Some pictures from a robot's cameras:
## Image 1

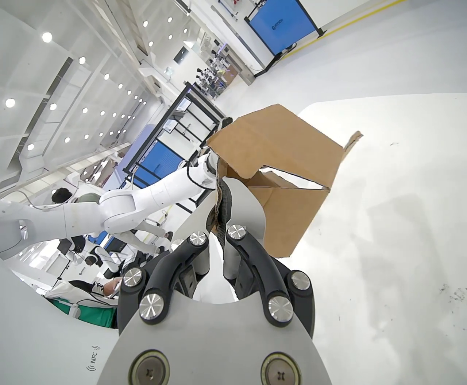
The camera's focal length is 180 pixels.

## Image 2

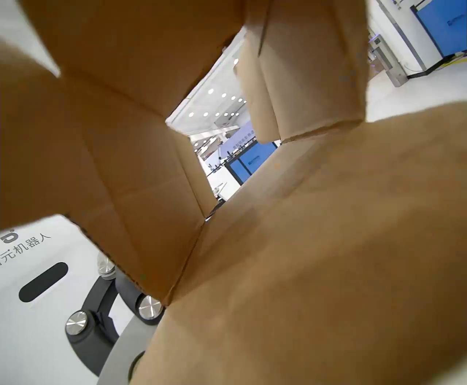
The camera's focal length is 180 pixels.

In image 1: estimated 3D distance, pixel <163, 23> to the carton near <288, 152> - 6.7 m
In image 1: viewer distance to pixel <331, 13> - 2.4 m
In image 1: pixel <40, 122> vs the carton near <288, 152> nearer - the carton near <288, 152>
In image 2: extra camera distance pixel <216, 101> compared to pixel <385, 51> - 1.9 m
